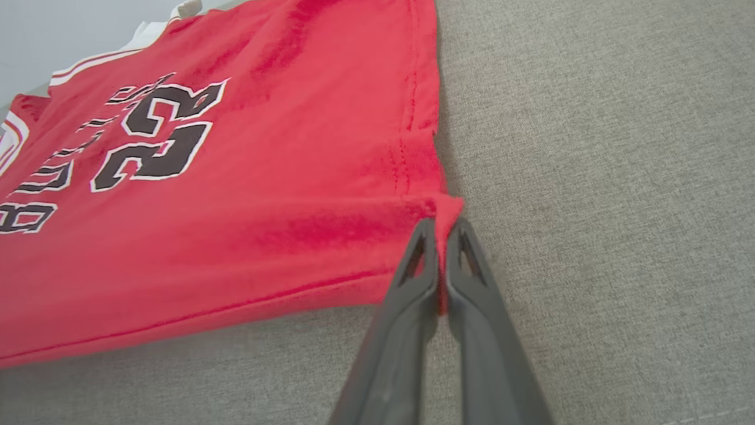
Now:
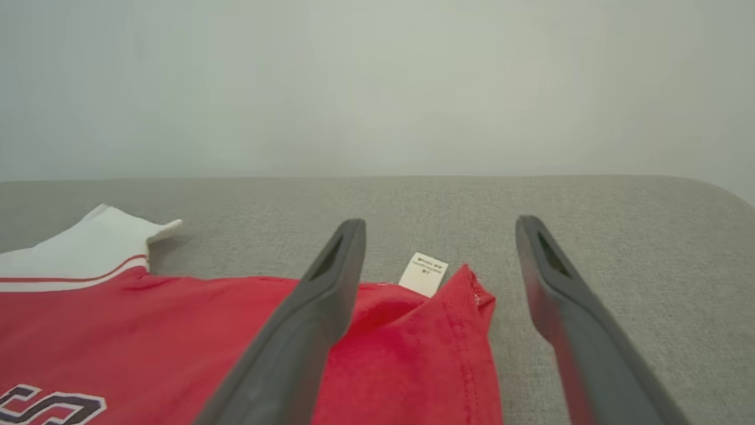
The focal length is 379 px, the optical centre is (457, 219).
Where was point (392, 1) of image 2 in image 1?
out of view
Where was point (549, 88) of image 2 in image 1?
out of view
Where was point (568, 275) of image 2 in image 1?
on the gripper
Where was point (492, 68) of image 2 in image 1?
out of view
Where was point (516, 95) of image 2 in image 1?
out of view
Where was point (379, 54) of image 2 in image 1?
out of view
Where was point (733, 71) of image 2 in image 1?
out of view
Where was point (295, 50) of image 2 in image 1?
out of view
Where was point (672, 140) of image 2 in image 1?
out of view
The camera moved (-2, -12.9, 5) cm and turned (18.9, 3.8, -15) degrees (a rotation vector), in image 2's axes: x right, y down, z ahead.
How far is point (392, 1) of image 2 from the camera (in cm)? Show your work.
Same point in image 1: out of view, so can't triangulate
Estimated depth ≈ 48.4 cm
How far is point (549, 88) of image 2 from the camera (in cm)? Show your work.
Same point in image 1: out of view, so can't triangulate
Estimated depth ≈ 53.6 cm
